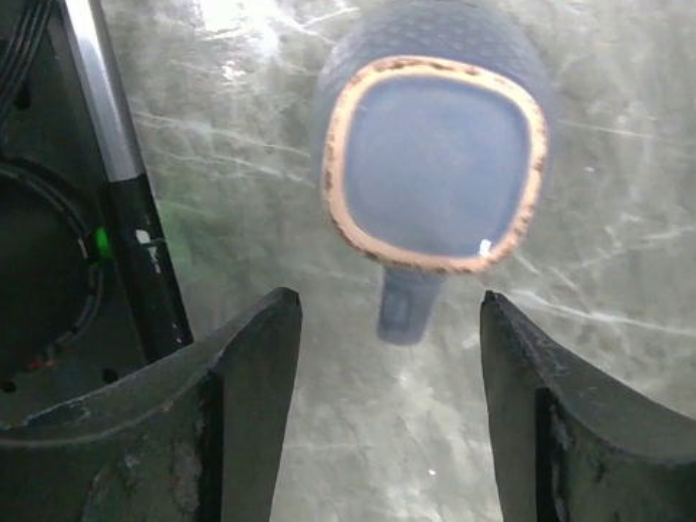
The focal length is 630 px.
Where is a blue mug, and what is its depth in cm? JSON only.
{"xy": [434, 160], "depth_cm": 12.0}
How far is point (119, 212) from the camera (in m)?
0.22
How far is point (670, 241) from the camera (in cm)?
21.5
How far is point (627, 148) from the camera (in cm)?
20.6
